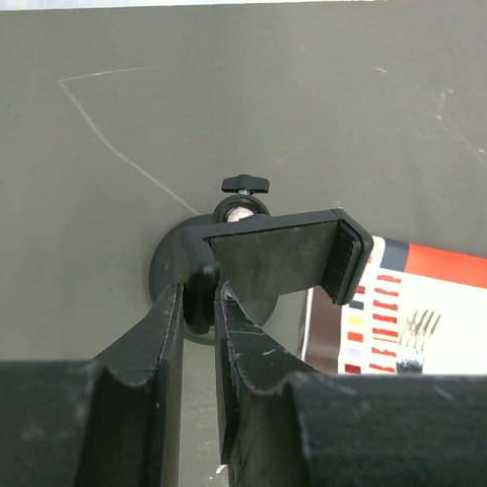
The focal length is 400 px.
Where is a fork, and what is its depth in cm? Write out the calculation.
Position in the image: (420, 327)
Edges: (401, 337), (425, 345)
Apparent span = sqrt((425 - 401)^2 + (345 - 337)^2) = 25 px
True span: about 2.2 cm
Distance = focal length * true span / apparent span = 400 * 2.2 / 25 = 35.2 cm
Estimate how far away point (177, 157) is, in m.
0.38
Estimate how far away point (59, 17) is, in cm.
41.0
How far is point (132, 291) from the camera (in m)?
0.34
